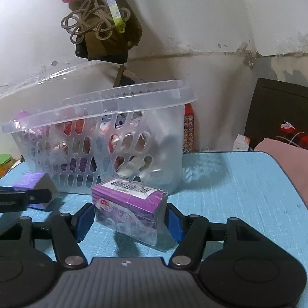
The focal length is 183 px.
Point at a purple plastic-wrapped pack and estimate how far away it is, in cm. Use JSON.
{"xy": [131, 203], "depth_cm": 11.7}
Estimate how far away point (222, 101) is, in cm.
92.8
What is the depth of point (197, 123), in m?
0.984
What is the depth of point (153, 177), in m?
0.208
